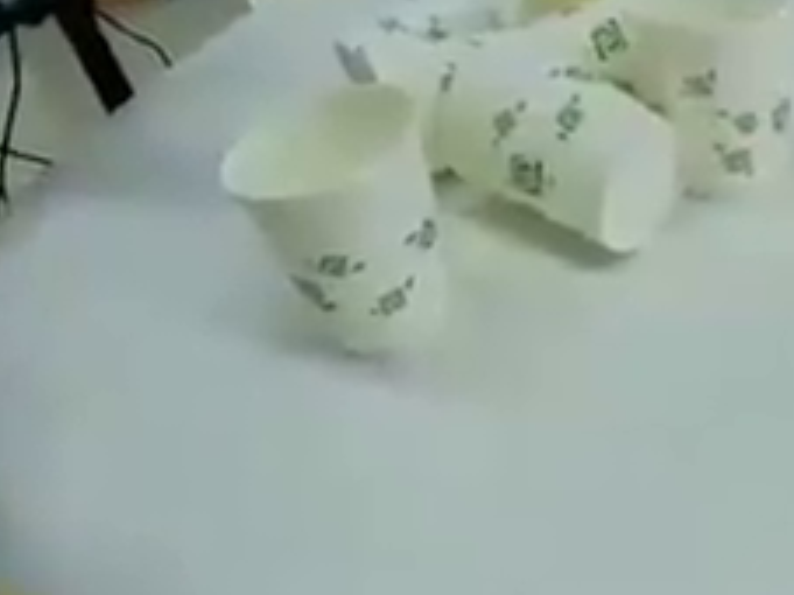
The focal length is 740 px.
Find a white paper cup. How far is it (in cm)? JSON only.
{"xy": [568, 145], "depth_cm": 26.1}
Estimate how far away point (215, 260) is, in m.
0.368
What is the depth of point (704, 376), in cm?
22.7
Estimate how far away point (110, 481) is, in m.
0.267
